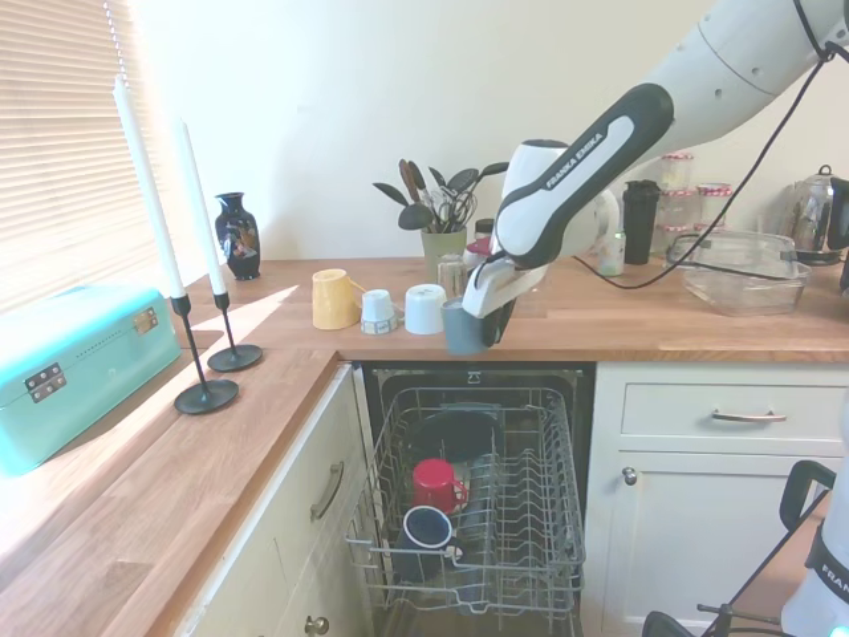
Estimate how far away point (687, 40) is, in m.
0.515
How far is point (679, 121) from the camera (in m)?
0.519
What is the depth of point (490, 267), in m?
0.777
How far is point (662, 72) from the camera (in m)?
0.525
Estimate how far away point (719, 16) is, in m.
0.482
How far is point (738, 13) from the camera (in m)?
0.467
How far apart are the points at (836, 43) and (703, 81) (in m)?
0.100
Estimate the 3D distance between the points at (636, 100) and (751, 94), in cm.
10.1
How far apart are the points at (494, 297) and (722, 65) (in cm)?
41.3
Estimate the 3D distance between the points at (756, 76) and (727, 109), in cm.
3.6
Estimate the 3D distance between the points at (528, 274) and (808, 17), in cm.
48.5
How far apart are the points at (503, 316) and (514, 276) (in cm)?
9.3
